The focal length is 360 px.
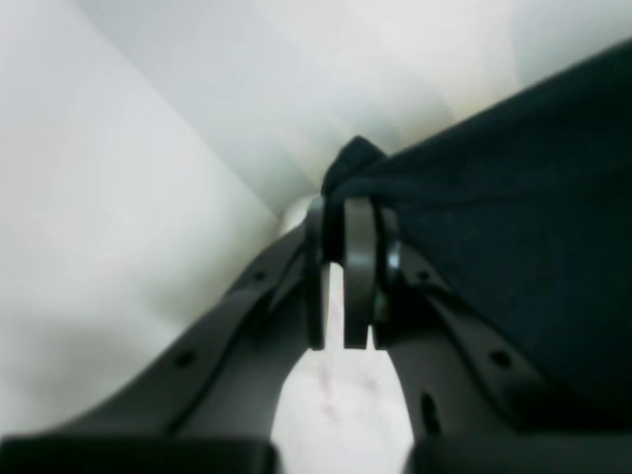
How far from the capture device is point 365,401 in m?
0.43

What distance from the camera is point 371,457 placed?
0.39 m

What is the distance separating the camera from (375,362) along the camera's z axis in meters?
0.45

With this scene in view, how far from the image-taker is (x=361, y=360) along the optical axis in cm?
45.8

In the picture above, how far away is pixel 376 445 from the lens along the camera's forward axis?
39.3cm

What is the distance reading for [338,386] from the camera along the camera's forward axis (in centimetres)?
45.5

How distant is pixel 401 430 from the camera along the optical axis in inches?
15.24

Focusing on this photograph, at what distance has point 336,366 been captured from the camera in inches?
18.68

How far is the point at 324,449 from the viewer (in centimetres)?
42.1
